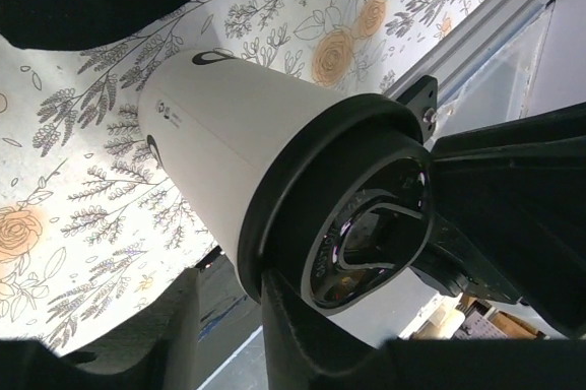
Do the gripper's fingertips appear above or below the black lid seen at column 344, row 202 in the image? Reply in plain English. In the image, the gripper's fingertips are below the black lid seen at column 344, row 202.
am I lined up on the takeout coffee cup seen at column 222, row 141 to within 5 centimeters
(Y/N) Y
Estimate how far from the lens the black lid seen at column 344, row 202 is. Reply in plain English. The image puts the black lid seen at column 344, row 202 at a depth of 13.0 centimeters.
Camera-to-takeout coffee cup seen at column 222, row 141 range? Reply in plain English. Seen from the camera, the takeout coffee cup seen at column 222, row 141 lies at a depth of 15.6 centimeters.
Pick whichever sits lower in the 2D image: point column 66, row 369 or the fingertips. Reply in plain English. Point column 66, row 369 is lower in the 2D image.
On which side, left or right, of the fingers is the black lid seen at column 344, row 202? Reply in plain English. The lateral correction needed for the black lid seen at column 344, row 202 is to the right.
